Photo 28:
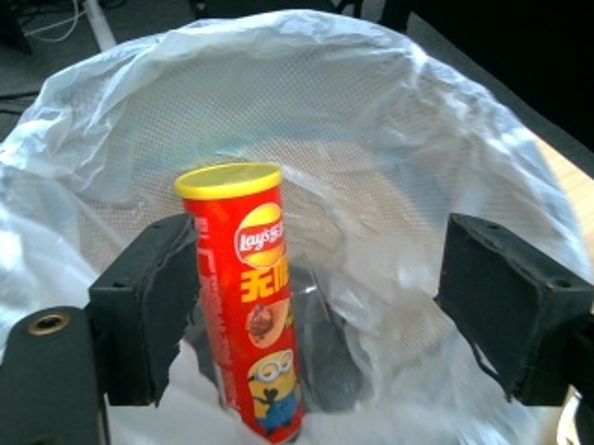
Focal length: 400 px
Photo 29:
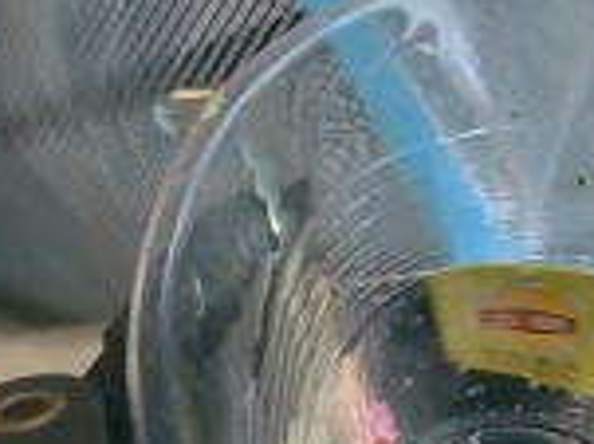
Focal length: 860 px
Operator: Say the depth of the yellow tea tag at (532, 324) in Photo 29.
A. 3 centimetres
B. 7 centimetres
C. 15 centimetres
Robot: C
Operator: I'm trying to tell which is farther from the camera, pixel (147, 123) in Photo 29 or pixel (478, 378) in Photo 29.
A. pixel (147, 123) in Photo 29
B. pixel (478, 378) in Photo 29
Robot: A
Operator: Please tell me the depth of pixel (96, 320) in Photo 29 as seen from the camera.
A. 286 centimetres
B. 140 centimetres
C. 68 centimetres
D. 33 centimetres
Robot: D
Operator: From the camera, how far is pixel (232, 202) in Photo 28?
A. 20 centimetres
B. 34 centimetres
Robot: A
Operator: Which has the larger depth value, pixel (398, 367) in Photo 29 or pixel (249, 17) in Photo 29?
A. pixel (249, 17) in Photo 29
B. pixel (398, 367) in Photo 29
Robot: A
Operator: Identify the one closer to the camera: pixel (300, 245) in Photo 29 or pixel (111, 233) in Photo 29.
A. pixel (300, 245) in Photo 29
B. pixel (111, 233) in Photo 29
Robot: A
